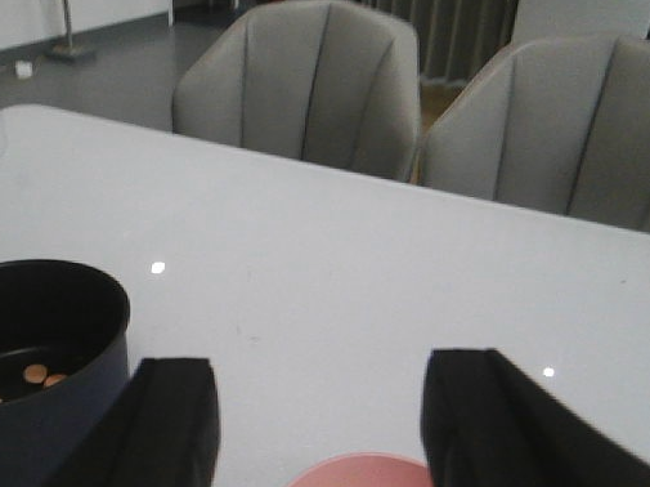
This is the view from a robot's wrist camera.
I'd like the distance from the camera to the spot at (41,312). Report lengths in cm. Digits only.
52.9
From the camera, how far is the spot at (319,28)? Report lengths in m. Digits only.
1.202
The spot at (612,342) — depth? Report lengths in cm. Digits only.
60.0
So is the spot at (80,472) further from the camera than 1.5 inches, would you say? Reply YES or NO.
YES
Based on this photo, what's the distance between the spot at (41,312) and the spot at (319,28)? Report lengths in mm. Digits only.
850
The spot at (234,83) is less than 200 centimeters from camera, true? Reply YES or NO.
YES
